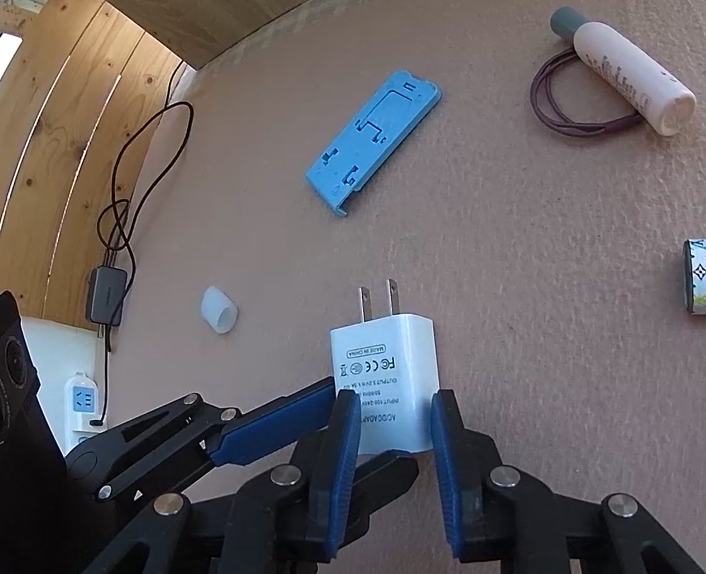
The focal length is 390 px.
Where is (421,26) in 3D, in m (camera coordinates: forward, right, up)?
(0.181, 0.034, 0.147)

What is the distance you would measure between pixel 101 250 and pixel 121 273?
0.086 m

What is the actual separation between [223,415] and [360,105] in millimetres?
167

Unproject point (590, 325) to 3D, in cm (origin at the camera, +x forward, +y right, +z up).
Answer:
(10.5, 7.4, -1.2)

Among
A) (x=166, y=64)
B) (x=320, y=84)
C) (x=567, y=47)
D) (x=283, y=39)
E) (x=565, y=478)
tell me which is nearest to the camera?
(x=565, y=478)

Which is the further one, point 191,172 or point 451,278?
point 191,172

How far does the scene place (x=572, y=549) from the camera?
57mm

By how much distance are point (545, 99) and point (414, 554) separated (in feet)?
0.619

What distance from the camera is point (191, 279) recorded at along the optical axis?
0.279m

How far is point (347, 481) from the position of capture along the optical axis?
8.2cm

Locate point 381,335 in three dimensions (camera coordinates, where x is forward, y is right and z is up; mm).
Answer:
(130, 10, -16)

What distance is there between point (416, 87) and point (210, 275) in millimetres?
180

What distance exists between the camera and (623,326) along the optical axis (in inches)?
3.86

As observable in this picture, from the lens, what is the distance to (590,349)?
0.341ft

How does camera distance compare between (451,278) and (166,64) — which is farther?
(166,64)

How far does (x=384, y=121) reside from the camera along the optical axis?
172 mm

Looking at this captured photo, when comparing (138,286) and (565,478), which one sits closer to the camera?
(565,478)

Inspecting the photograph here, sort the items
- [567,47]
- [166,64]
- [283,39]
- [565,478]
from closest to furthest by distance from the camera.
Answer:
[565,478]
[567,47]
[283,39]
[166,64]

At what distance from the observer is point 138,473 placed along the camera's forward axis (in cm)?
11.4

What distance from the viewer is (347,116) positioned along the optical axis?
0.659 feet

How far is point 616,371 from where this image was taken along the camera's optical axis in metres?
0.097

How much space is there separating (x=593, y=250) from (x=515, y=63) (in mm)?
92

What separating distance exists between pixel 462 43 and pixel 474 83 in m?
0.031
